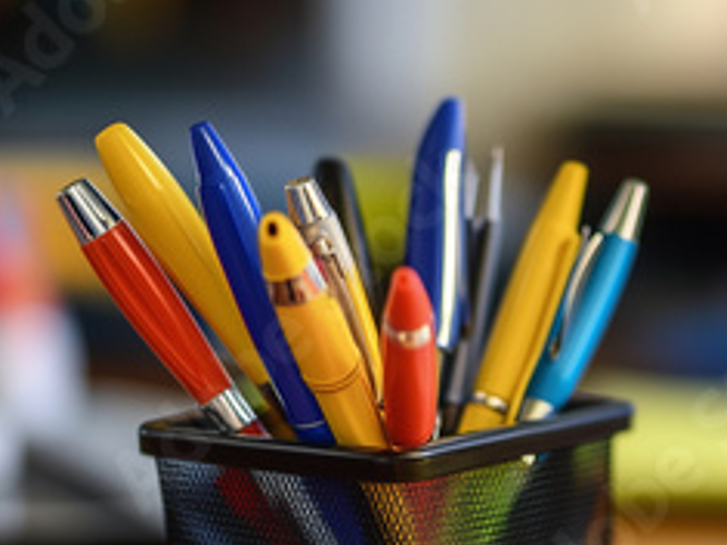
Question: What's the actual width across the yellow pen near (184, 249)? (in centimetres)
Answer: 1.2

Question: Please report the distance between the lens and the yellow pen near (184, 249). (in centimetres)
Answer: 62.8

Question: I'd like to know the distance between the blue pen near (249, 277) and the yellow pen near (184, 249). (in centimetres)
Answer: 2.0

